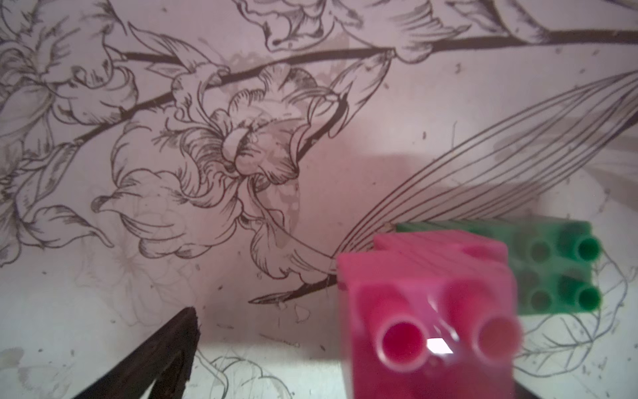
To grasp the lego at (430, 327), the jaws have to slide right.
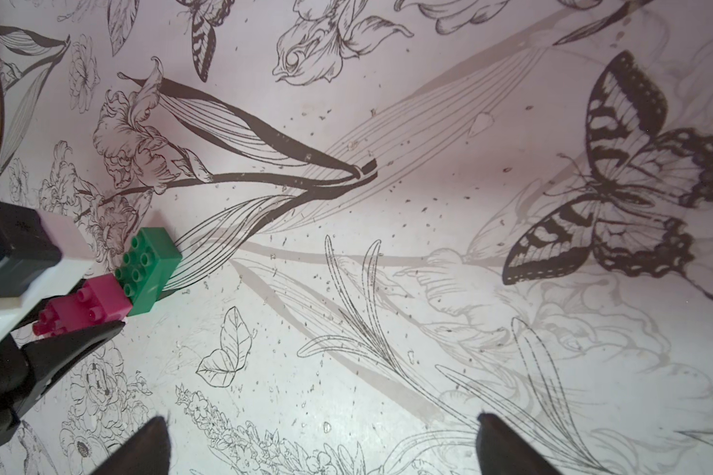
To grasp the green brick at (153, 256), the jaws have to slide left.
